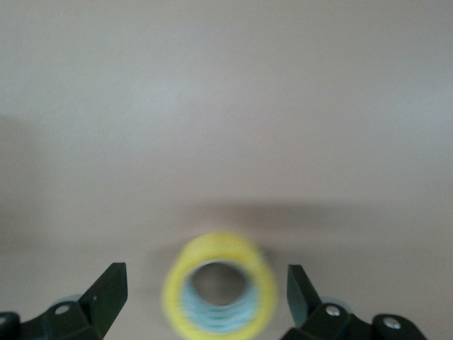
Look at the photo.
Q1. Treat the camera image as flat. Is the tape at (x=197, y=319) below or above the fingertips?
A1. In the camera image, the tape at (x=197, y=319) is below the fingertips.

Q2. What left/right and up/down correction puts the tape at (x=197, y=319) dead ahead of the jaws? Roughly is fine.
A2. Jog 2 centimeters left and 10 centimeters down.

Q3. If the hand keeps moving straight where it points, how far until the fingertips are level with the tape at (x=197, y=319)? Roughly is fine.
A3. Roughly 10 centimeters.

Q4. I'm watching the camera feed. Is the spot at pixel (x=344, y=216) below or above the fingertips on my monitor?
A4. The spot at pixel (x=344, y=216) appears above the fingertips in the photo.

